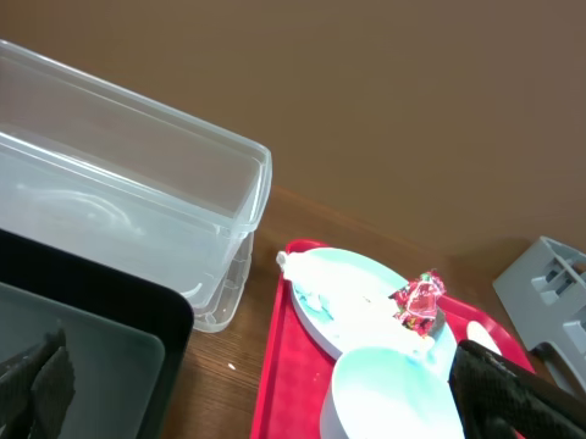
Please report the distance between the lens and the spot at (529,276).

22.7 inches

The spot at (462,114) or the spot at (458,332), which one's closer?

The spot at (458,332)

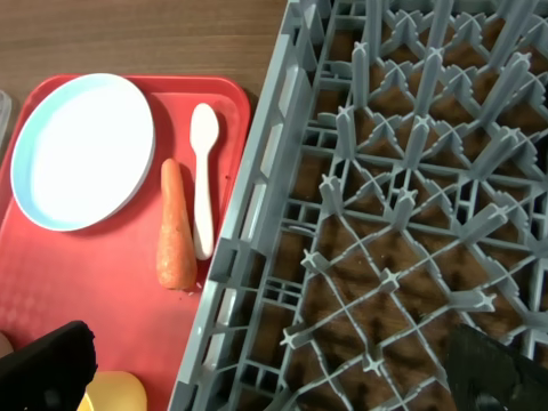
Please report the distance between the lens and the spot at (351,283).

12.2 inches

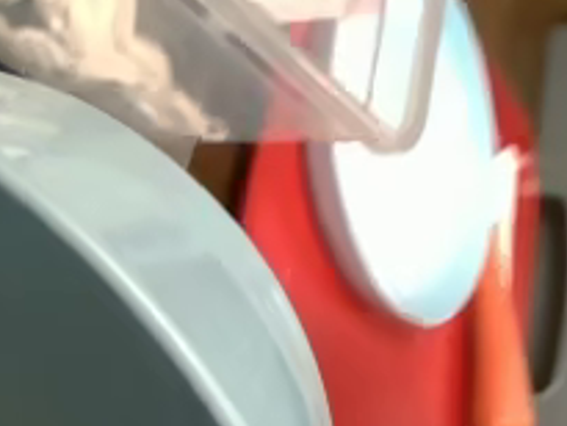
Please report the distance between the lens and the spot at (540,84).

26.3 inches

